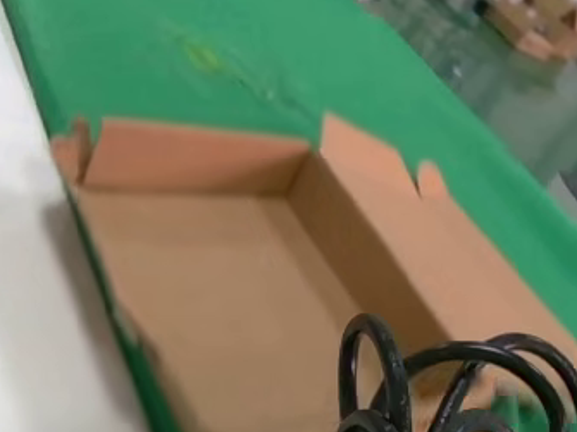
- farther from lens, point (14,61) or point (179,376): Point (14,61).
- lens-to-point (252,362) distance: 16 inches.
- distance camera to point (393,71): 36 inches.
